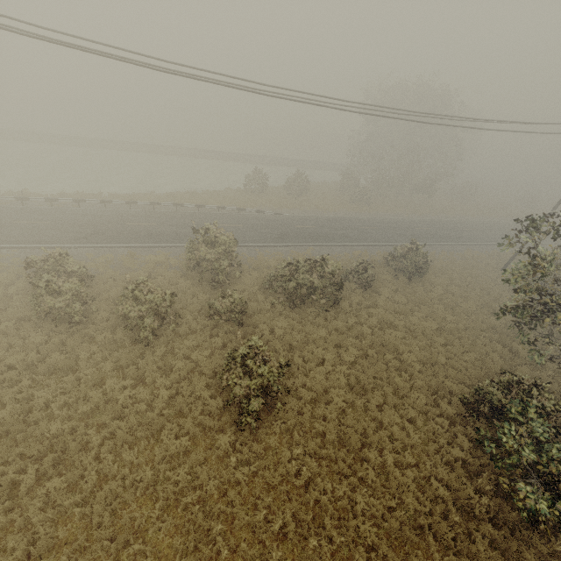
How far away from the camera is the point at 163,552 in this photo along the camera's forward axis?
7.51 metres

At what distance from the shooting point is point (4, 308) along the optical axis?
14078 millimetres

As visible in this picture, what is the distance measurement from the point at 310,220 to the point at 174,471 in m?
25.1

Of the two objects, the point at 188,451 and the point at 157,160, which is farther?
the point at 157,160

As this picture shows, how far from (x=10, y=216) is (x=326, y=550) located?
28.5 meters

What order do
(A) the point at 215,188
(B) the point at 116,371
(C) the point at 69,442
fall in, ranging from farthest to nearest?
(A) the point at 215,188 > (B) the point at 116,371 > (C) the point at 69,442

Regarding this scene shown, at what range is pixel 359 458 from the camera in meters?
10.3

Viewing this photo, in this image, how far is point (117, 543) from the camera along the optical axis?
24.6 ft

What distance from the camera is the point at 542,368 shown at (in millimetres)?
15328

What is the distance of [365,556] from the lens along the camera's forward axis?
7.71 metres

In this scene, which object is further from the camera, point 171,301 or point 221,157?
point 221,157

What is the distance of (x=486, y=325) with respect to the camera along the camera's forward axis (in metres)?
17.7

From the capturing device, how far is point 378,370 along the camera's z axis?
13406mm

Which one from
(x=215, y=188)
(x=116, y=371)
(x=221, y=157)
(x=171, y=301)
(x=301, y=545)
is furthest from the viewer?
(x=221, y=157)

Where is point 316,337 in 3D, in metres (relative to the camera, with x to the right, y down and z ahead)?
(1.95, 3.03, 15.05)

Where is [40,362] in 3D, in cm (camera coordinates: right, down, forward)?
(-958, 328, 1121)

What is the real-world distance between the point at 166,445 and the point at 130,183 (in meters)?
33.8

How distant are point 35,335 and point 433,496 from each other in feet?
55.7

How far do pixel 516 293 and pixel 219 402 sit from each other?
12.2 metres

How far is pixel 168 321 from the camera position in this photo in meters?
14.1

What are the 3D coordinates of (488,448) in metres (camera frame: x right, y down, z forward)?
(7.16, 5.77, 9.64)

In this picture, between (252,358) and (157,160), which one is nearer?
(252,358)
